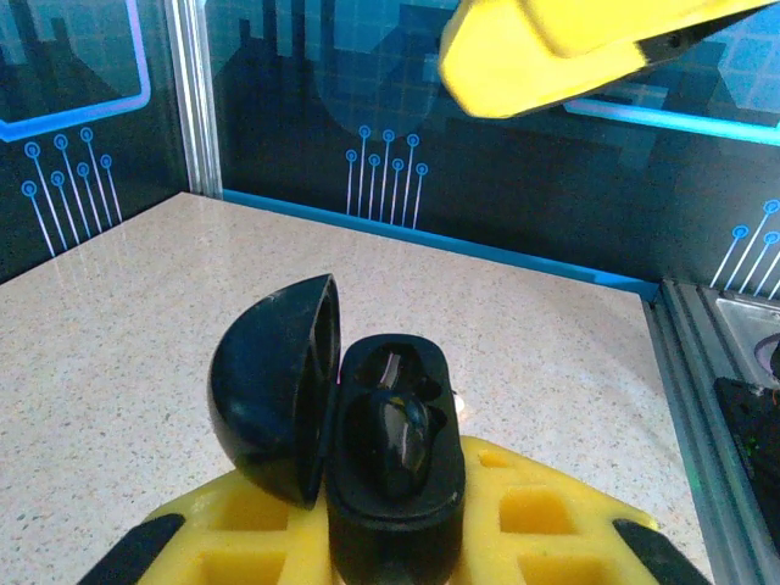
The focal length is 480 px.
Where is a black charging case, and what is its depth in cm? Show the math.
Location: (369, 423)
Edge pixels: (246, 312), (461, 537)
Apparent size = √((461 - 246)² + (537 - 312)²) = 311 px
Actual size ≈ 4.3 cm
Distance = focal length × actual size / apparent size = 480 × 4.3 / 311 = 6.6 cm
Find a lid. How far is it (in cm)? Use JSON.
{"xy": [274, 365], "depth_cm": 6.3}
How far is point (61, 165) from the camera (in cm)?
56.0
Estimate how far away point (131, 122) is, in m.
0.643
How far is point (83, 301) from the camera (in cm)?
50.4
